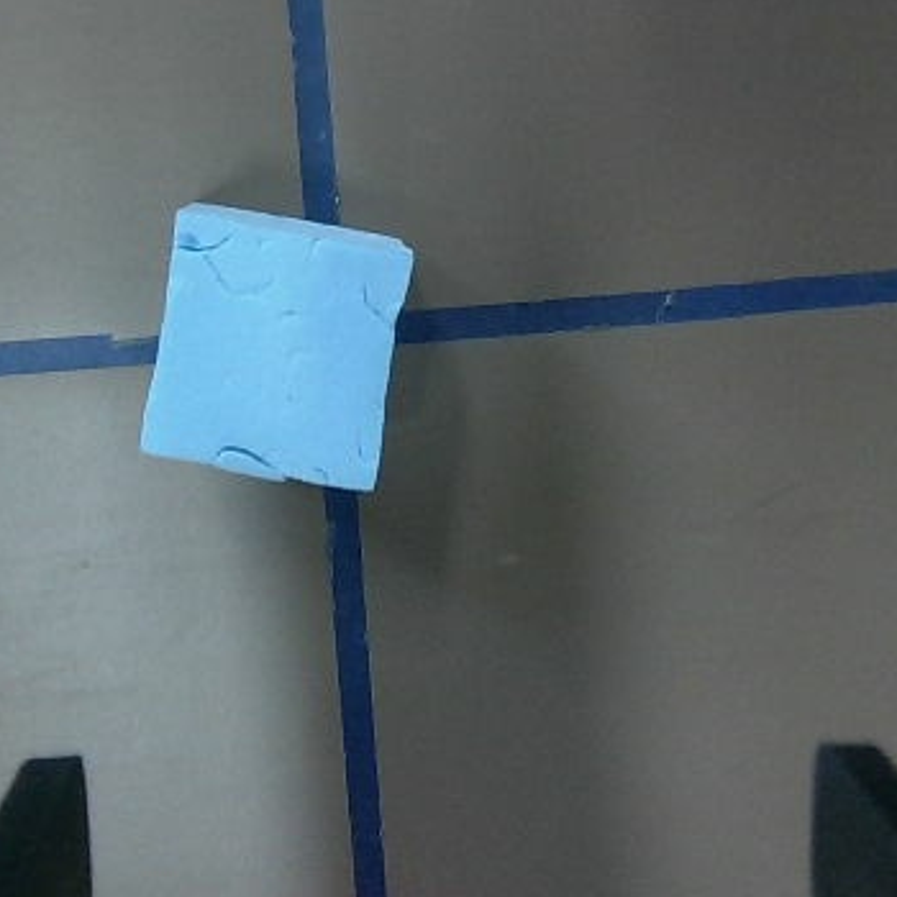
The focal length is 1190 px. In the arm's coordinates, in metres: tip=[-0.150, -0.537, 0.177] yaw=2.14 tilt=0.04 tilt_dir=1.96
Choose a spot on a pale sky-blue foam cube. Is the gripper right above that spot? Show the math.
Pale sky-blue foam cube: at (278, 329)
Where the gripper would land: (372, 460)
Error right in the picture ≈ -0.025 m
Error up in the picture ≈ 0.047 m
Picture right, in the arm's axes = (cos(yaw), sin(yaw)) = (cos(2.14), sin(2.14)) = (-0.539, 0.842)
Picture up, in the arm's axes = (-sin(yaw), cos(yaw)) = (-0.842, -0.539)
Move = error right * picture right + error up * picture up = -0.025 * (-0.539, 0.842) + 0.047 * (-0.842, -0.539) = (-0.026, -0.046) m
Target = tip + move = (-0.150, -0.537) + (-0.026, -0.046) = (-0.176, -0.583) m
Distance to move = sqrt((-0.026)^2 + (-0.046)^2) = 0.053 m
Lined up (within 0.02 m)? 0.053 >= 0.02, so no
